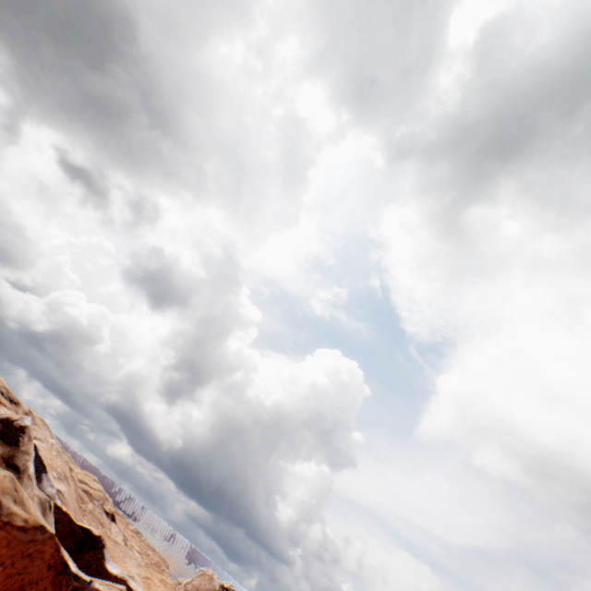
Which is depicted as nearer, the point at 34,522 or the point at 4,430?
the point at 34,522

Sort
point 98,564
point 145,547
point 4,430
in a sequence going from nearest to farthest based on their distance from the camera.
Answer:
point 4,430 → point 98,564 → point 145,547

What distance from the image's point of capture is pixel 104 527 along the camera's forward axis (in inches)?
1326

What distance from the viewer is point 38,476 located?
2597 centimetres

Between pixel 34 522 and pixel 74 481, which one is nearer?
pixel 34 522

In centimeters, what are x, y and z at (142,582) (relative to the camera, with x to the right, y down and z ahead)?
(-1414, 2653, 2734)

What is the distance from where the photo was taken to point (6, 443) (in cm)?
1986

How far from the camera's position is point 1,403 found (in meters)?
43.4

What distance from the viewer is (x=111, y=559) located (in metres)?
25.3

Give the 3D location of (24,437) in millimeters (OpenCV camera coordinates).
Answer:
(-19318, 10103, 21062)

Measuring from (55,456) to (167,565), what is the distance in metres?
40.2

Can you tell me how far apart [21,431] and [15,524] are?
1772 centimetres

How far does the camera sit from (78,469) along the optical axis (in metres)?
39.4

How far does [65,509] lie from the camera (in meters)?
25.0

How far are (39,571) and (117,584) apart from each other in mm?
9361

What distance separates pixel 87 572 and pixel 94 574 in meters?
0.66

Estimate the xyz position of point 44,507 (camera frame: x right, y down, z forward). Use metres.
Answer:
(-17.37, 14.68, 20.47)

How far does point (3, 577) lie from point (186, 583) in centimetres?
5005

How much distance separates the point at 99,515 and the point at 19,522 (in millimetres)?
35611

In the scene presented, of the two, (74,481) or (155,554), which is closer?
(74,481)

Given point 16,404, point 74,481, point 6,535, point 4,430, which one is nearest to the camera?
point 6,535

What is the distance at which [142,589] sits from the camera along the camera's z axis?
25.9m

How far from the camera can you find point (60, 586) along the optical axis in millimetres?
9773
